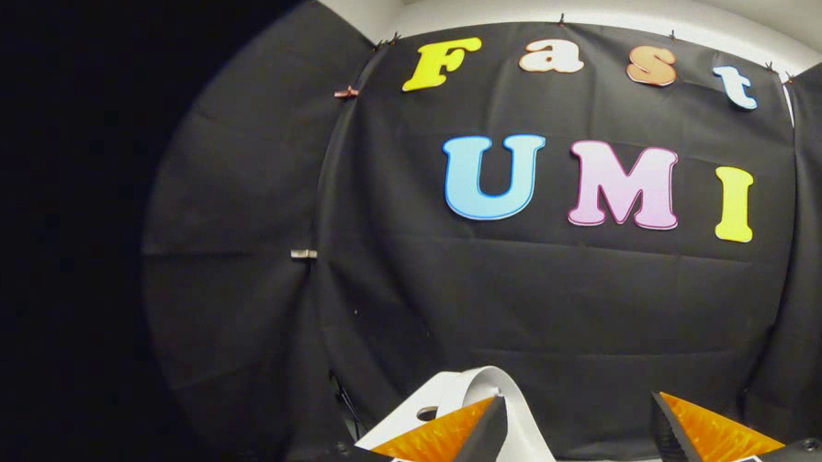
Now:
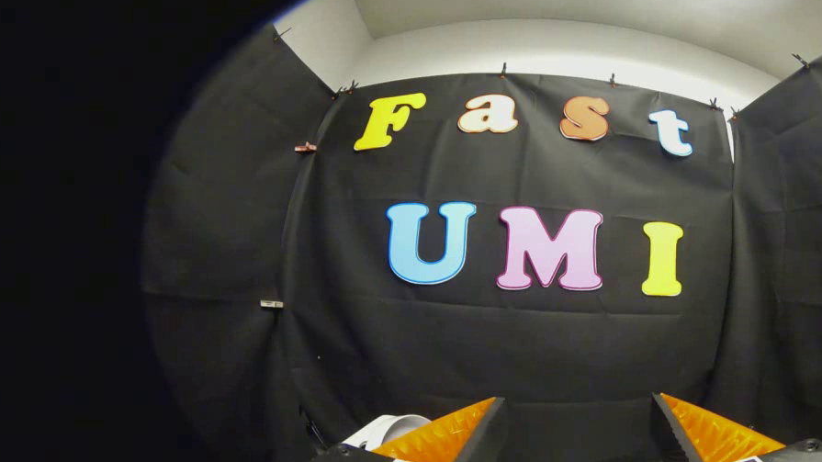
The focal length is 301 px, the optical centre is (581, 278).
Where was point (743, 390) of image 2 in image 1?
[804, 348]
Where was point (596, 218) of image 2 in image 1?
[671, 156]
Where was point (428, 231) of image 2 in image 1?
[491, 163]
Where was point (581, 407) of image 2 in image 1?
[649, 358]
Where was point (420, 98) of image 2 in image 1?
[475, 42]
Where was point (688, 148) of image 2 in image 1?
[752, 102]
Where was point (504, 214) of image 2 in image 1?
[576, 147]
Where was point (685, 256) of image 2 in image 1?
[755, 203]
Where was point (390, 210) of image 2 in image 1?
[447, 144]
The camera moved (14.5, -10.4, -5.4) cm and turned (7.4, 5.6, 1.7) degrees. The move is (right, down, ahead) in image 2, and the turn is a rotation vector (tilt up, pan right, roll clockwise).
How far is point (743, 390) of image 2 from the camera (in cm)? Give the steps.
In image 1: (804, 348)
Lens distortion: too large to triangulate
Depth: about 98.2 cm
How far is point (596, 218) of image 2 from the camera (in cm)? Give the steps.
In image 1: (671, 156)
Lens distortion: too large to triangulate
Depth: about 105.4 cm
